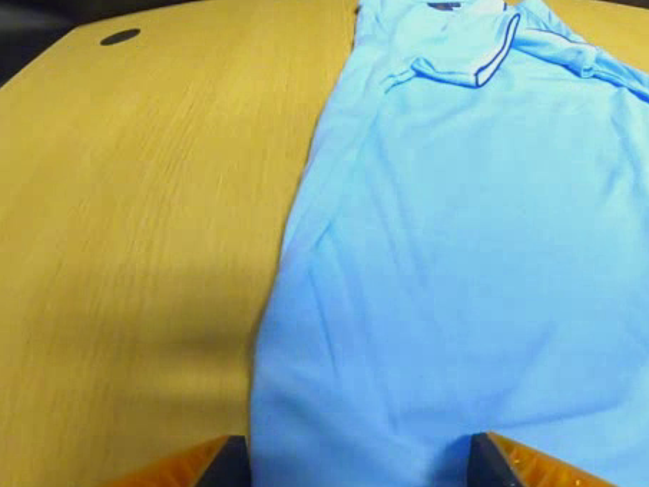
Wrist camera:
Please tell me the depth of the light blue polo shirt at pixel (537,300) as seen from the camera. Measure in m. 0.175
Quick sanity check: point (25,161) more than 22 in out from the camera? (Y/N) N
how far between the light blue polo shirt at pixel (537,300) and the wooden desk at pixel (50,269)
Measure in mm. 238
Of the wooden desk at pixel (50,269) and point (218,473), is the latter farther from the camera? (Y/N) N
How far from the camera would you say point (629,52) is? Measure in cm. 38.2
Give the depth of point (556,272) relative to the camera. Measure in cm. 18.2
